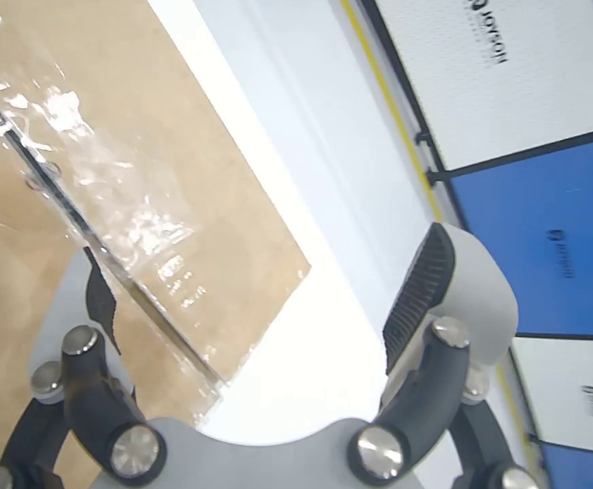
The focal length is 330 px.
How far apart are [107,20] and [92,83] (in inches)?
1.81

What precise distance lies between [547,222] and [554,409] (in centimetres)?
179.5

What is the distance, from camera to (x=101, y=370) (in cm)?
7.2

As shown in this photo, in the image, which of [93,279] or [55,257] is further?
[55,257]

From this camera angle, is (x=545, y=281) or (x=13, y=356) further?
(x=545, y=281)

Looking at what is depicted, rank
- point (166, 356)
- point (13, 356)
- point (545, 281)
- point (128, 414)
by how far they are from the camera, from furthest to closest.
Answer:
1. point (545, 281)
2. point (166, 356)
3. point (13, 356)
4. point (128, 414)

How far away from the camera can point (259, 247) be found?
0.779 feet

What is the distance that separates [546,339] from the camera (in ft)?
8.52

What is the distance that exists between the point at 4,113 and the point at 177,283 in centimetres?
12.3

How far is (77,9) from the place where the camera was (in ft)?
0.54

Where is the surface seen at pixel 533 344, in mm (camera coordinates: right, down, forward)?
(1842, 785, 2676)

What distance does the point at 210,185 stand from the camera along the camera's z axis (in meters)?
0.21

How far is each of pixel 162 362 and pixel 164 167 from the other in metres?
0.11

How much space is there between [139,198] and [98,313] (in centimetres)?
10.7

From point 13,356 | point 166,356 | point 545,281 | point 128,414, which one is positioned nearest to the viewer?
point 128,414

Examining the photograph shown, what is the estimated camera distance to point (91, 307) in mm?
89

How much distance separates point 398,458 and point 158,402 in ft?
0.52

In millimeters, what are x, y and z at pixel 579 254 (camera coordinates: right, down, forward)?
(1809, 74, 2135)

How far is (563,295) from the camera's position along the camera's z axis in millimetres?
2347

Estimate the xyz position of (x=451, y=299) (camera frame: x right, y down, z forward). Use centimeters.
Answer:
(3.7, 1.4, 8.3)

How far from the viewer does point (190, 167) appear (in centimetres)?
20.6

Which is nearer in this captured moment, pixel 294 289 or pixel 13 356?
pixel 13 356

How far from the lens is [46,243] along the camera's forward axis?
0.492 ft
